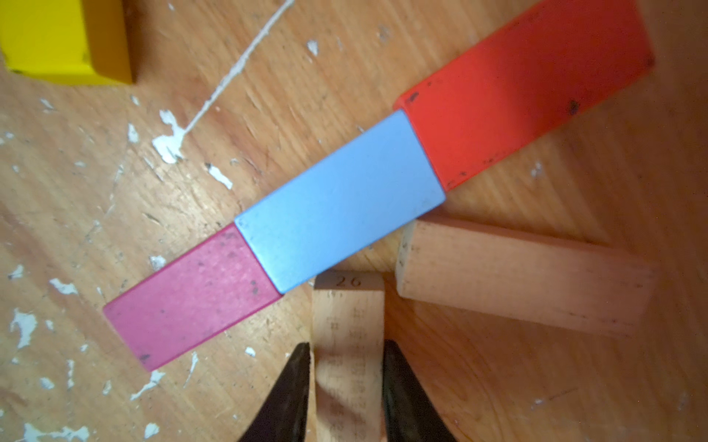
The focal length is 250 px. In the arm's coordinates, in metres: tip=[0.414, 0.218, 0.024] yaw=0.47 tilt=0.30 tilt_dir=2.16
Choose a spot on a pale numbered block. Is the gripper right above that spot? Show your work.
Pale numbered block: pixel (349, 314)
Going straight down, the gripper lands at: (348, 356)
Offset right in the picture ≈ 0.000 m
Offset up in the picture ≈ 0.022 m
Picture right, in the arm's axes = (cos(yaw), sin(yaw)) = (cos(0.47), sin(0.47)) = (0.892, 0.453)
Picture up, in the arm's axes = (-sin(yaw), cos(yaw)) = (-0.453, 0.892)
Move = offset right × picture right + offset up × picture up = 0.000 × (0.892, 0.453) + 0.022 × (-0.453, 0.892) = (-0.010, 0.020) m
Target = tip + move = (0.414, 0.218) + (-0.010, 0.020) = (0.404, 0.238) m
Distance to move = √((-0.010)² + 0.020²) = 0.022 m
Lined up (within 0.02 m)? 0.022 ≥ 0.02, so no
